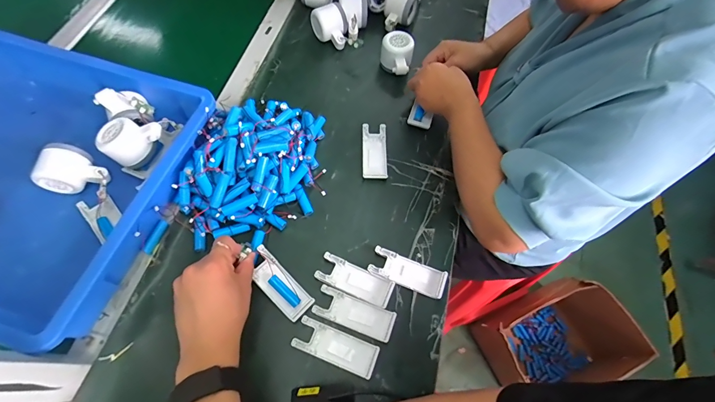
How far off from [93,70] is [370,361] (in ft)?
1.962

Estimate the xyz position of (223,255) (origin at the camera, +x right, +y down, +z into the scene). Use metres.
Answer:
(-0.145, 0.059, 0.373)

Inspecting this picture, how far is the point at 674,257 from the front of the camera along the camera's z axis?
138.9 centimetres

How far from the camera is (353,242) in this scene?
508 mm

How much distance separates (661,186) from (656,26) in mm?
166

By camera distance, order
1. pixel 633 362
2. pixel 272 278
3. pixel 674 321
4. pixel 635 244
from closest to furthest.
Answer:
pixel 272 278, pixel 633 362, pixel 674 321, pixel 635 244

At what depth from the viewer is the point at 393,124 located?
0.603 metres

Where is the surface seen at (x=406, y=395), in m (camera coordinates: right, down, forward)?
(0.060, 0.238, 0.423)

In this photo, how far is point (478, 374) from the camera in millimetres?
1168

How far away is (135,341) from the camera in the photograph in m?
0.429

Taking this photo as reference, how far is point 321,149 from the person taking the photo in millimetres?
588

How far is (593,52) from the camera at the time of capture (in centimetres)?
39.2

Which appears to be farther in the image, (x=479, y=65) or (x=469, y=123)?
(x=479, y=65)

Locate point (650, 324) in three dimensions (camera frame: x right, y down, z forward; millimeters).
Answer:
(1090, 458, 1281)

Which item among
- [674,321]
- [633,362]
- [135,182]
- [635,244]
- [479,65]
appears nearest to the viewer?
[135,182]

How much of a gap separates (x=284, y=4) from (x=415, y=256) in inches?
23.68

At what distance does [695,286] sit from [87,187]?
76.60 inches

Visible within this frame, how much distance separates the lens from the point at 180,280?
0.355 meters

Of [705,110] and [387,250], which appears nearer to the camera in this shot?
[705,110]

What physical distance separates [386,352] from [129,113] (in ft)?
1.650

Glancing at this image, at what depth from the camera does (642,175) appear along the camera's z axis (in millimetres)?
367

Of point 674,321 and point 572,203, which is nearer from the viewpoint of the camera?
point 572,203

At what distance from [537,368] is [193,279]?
4.027 ft
